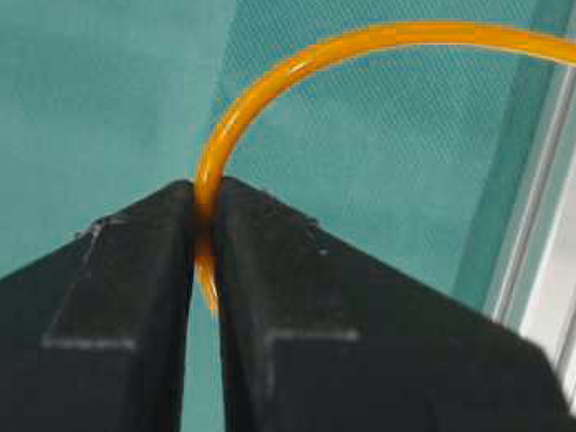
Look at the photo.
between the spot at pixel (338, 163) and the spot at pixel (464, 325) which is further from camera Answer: The spot at pixel (338, 163)
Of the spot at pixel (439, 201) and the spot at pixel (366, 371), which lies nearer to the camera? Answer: The spot at pixel (366, 371)
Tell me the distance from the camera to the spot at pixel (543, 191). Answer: 11 in
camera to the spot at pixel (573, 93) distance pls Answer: 11 in
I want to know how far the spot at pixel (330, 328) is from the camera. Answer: 4 in
